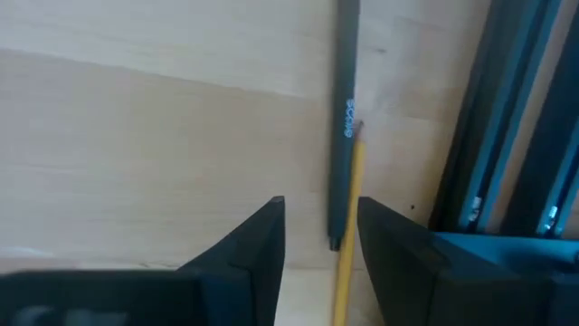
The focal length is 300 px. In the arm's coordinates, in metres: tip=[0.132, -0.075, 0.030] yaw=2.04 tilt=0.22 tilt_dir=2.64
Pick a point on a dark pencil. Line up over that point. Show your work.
Dark pencil: pixel (338, 163)
Going straight down, the gripper lands at: (293, 179)
Offset right in the image ≈ 0.024 m
Offset up in the image ≈ 0.008 m
Image right, in the arm's axes = (cos(yaw), sin(yaw)) = (cos(2.04), sin(2.04)) = (-0.452, 0.892)
Image up, in the arm's axes = (-sin(yaw), cos(yaw)) = (-0.892, -0.452)
Move = offset right × image right + offset up × image up = 0.024 × (-0.452, 0.892) + 0.008 × (-0.892, -0.452) = (-0.018, 0.018) m
Target = tip + move = (0.132, -0.075) + (-0.018, 0.018) = (0.114, -0.057) m
Length of the move = √((-0.018)² + 0.018²) = 0.025 m
Already lined up (within 0.02 m)? 0.025 ≥ 0.02, so no
